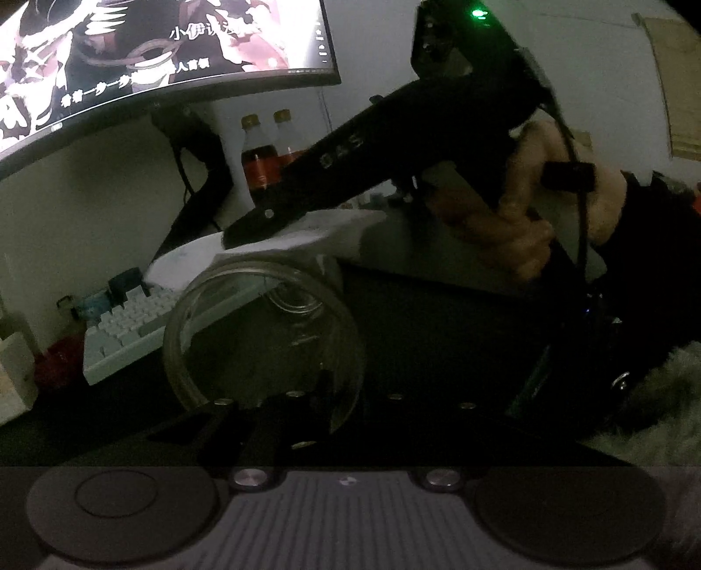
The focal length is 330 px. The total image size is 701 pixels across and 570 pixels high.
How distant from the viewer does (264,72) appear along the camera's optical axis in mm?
351

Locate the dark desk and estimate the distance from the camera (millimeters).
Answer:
(438, 316), 252 millimeters

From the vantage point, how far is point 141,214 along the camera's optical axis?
500 mm

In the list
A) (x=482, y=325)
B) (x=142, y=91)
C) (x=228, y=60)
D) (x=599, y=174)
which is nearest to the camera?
(x=599, y=174)

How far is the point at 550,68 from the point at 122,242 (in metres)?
1.681

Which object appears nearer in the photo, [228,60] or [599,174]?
[599,174]

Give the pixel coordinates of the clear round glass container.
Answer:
[262,337]

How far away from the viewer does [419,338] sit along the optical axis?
0.233m

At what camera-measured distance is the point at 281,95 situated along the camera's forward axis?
0.618m

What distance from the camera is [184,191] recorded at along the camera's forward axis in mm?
542

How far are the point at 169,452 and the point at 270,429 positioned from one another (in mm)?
28

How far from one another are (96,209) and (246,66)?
36.1 centimetres

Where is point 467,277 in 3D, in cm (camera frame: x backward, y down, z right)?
(-29.9, -2.5, 11.1)

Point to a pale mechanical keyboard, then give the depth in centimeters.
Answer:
(131, 324), 30.9 centimeters

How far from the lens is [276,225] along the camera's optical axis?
0.170 metres

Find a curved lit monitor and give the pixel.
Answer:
(131, 57)

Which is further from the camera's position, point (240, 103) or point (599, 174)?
point (240, 103)

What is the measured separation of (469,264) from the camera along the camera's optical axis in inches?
12.86

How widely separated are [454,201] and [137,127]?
1.938 ft

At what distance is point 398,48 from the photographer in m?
0.797

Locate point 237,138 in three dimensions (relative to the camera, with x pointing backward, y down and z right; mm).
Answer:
(-582, -333, -227)
